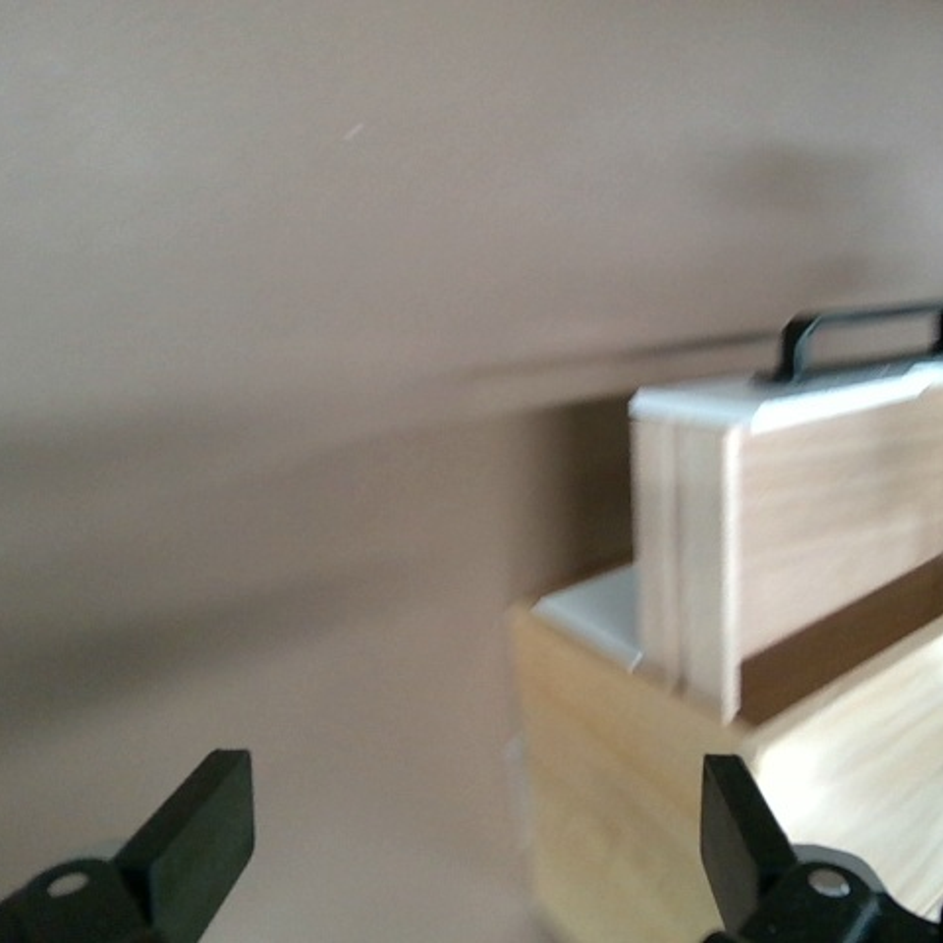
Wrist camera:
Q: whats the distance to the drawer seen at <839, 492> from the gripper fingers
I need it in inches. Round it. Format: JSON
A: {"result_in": 17}
